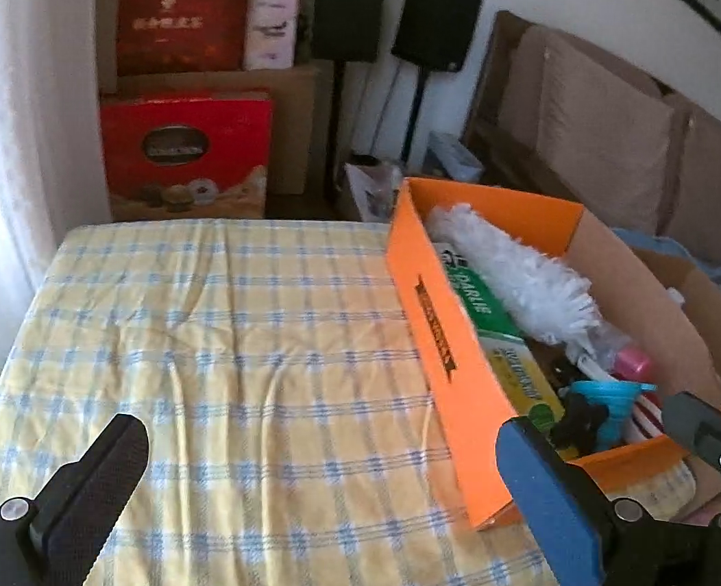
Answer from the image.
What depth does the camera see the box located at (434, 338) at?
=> Somewhere near 30.9 cm.
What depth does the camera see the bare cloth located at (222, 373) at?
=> Somewhere near 29.7 cm.
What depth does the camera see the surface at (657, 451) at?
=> Somewhere near 21.7 cm.
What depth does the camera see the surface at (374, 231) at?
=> Somewhere near 47.9 cm.
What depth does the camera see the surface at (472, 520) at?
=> Somewhere near 24.0 cm.
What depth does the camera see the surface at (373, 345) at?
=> Somewhere near 34.8 cm.
